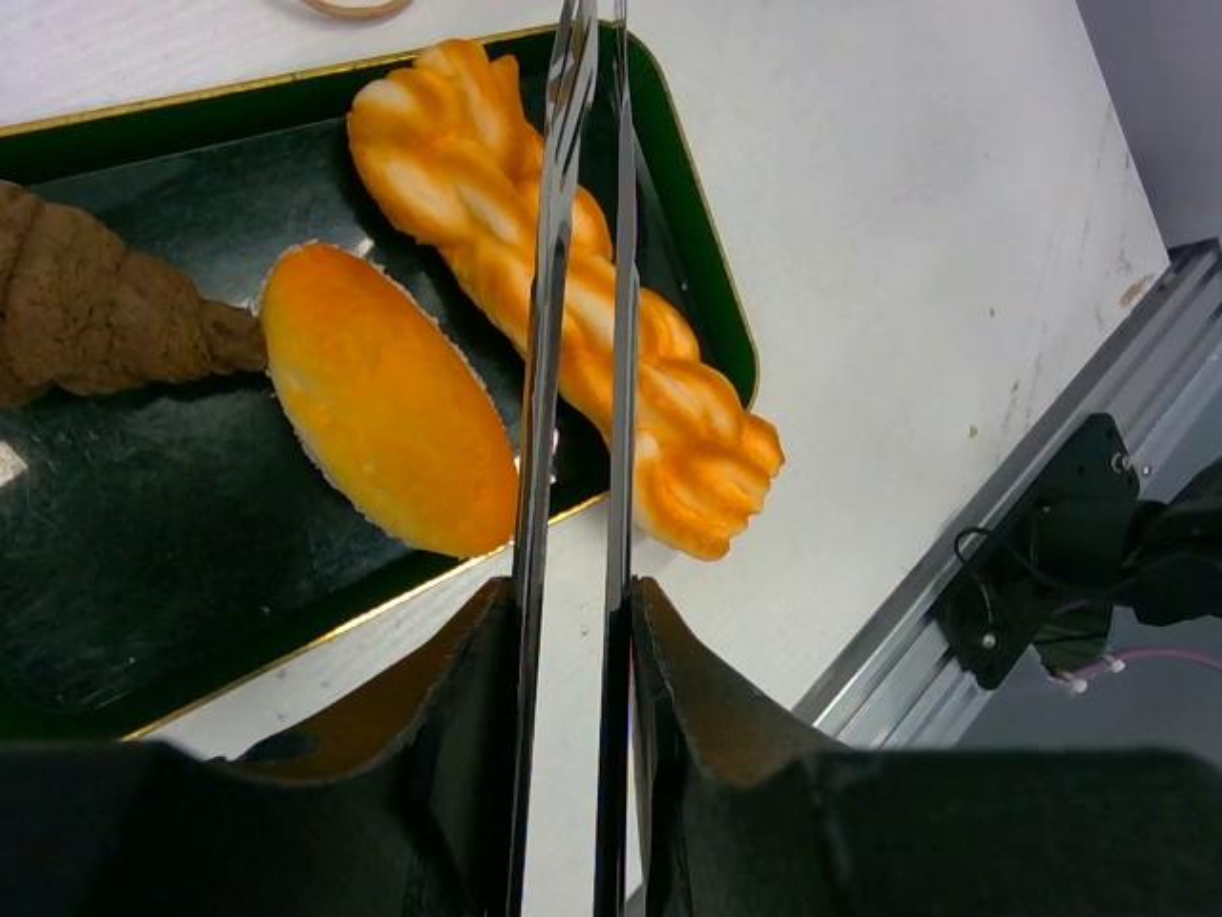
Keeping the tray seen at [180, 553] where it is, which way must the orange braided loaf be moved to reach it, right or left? left
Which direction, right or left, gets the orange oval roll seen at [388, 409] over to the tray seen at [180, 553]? left
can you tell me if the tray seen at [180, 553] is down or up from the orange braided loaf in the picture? down
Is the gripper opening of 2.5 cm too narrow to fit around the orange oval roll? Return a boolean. true
